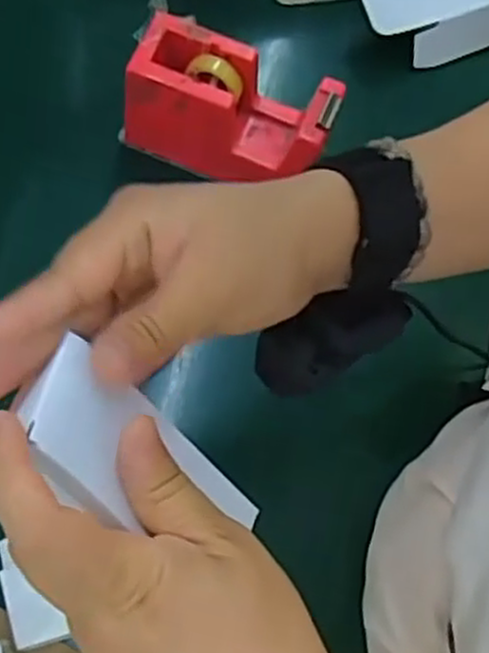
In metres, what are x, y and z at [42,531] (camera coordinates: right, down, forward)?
(-0.055, 0.056, 0.199)

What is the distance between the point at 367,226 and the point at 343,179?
0.75 inches

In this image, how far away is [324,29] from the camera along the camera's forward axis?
1.944 ft

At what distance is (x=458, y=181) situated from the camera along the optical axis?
31.9cm

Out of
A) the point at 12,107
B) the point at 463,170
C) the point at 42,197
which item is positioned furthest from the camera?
the point at 42,197

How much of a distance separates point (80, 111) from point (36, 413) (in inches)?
21.66

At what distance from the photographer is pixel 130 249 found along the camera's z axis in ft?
0.82

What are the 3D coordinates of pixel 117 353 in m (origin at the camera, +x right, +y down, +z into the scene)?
(-0.040, 0.009, 0.235)

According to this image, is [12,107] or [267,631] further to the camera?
[12,107]

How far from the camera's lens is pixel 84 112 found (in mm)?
717

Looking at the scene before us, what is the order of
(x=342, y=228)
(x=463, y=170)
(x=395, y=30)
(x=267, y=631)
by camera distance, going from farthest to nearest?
(x=395, y=30) → (x=463, y=170) → (x=342, y=228) → (x=267, y=631)

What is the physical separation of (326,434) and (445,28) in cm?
30.2

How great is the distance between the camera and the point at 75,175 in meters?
0.77

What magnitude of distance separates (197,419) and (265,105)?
211 mm

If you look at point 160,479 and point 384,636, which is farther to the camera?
point 384,636

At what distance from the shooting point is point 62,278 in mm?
235

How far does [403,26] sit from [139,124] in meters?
0.20

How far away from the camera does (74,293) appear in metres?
0.24

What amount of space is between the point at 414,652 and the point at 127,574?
0.585ft

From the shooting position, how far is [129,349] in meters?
0.24

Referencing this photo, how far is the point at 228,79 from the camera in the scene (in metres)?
0.48

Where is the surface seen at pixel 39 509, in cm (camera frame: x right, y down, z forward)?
(-5.7, 5.1, 20.1)

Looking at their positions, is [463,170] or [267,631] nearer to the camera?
[267,631]
